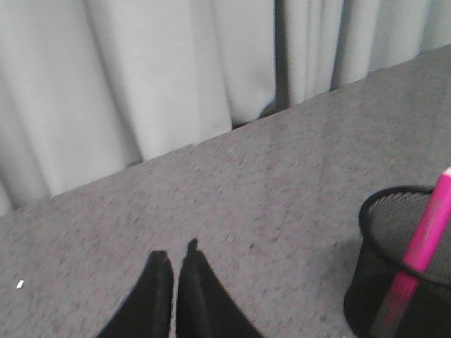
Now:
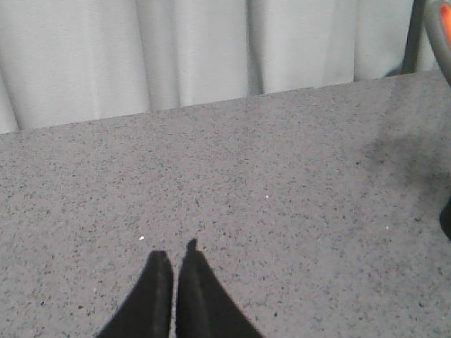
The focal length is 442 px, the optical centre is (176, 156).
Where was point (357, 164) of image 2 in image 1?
[251, 248]
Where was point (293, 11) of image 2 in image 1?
[156, 75]
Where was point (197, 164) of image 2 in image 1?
[74, 287]
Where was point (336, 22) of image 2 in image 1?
[204, 79]
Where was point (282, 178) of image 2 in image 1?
hidden
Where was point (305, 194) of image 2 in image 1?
hidden
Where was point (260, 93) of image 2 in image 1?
[139, 160]
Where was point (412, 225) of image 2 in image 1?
[319, 327]
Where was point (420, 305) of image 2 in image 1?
out of view
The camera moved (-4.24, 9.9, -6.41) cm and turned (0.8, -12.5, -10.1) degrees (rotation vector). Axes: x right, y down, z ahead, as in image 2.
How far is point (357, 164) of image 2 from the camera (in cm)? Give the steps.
Same point in image 1: (251, 248)
Lens distortion: small
Corrected for the turn = (251, 248) rotated by (-0.8, 12.5, 10.1) degrees = (336, 281)
Disparity in y = 281 − 164 = 117 px
Pixels from centre = 281 − 156 = 125 px
Depth = (focal length × move down − pixels from centre × move ahead) / disparity = (442 × 9.9 − 125 × (-6.41)) / 117 = (4375.8 − (-801.25)) / 117 = 5177.05 / 117 = 44.2 cm
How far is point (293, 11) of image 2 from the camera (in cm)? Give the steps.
Same point in image 1: (156, 75)
Lens distortion: small
Corrected for the turn = (156, 75) rotated by (-0.8, 12.5, 10.1) degrees = (267, 86)
Disparity in y = 86 − 11 = 75 px
Pixels from centre = 86 − 156 = -70 px
Depth = (focal length × move down − pixels from centre × move ahead) / disparity = (442 × 9.9 − (-70) × (-6.41)) / 75 = (4375.8 − 448.7) / 75 = 3927.1 / 75 = 52.4 cm
